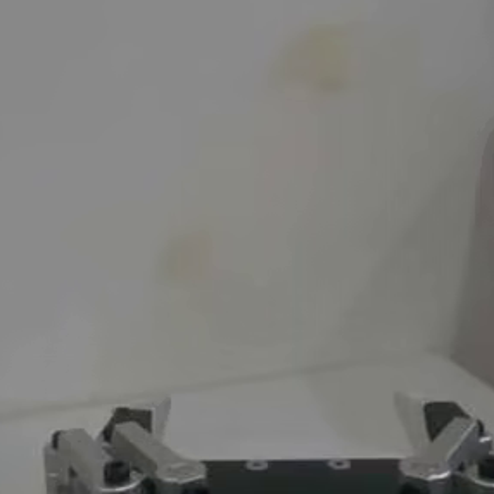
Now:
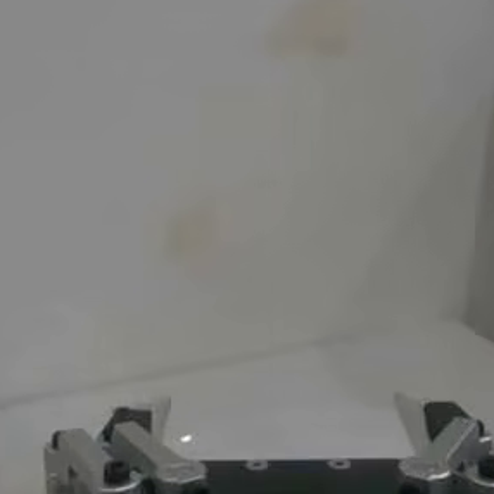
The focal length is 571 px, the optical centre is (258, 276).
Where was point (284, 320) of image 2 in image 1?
[271, 347]
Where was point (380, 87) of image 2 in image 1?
[375, 123]
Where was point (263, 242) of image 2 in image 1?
[254, 270]
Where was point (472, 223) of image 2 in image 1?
[461, 259]
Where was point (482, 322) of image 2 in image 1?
[469, 357]
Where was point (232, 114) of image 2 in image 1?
[228, 144]
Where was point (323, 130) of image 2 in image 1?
[318, 163]
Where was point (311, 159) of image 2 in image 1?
[305, 191]
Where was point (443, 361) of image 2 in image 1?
[426, 396]
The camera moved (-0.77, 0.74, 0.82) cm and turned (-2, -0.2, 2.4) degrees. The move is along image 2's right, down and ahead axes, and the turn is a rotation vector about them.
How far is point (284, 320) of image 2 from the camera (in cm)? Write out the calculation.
In image 1: (271, 347)
Lens distortion: small
With the camera's turn undone = (271, 347) rotated by (2, 0.2, -2.4) degrees = (275, 326)
Disparity in x = 275 - 284 = -9 px, too small to triangulate
Depth ≈ 61.6 cm
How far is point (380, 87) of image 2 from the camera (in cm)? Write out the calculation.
In image 1: (375, 123)
Lens distortion: small
With the camera's turn undone = (375, 123) rotated by (2, 0.2, -2.4) degrees = (371, 96)
Disparity in x = 371 - 380 = -9 px, too small to triangulate
Depth ≈ 58.8 cm
